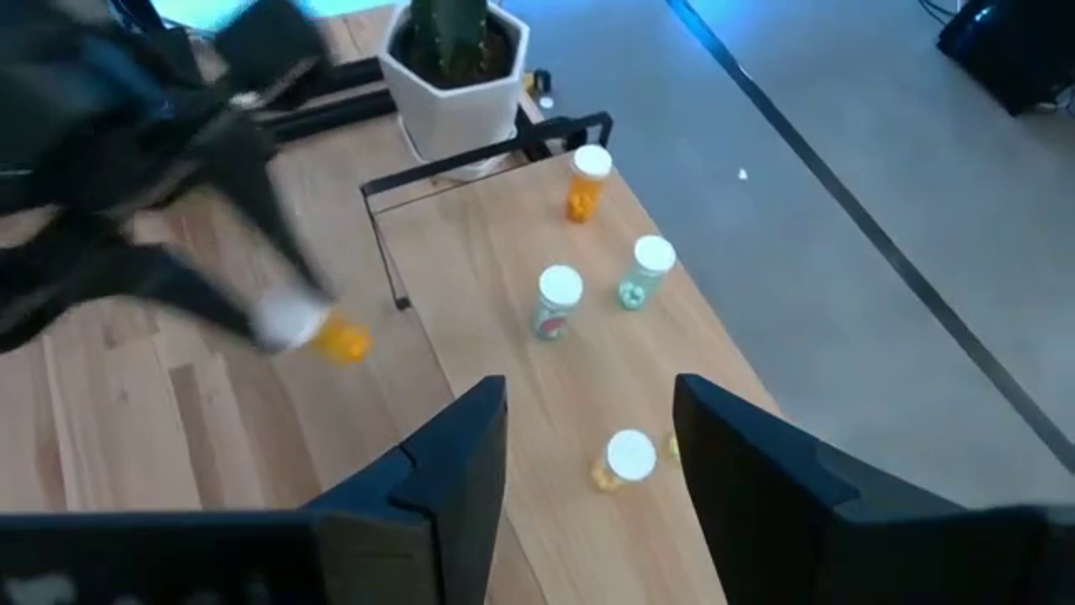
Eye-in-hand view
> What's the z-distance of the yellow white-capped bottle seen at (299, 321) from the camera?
roughly 244 mm
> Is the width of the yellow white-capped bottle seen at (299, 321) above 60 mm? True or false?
false
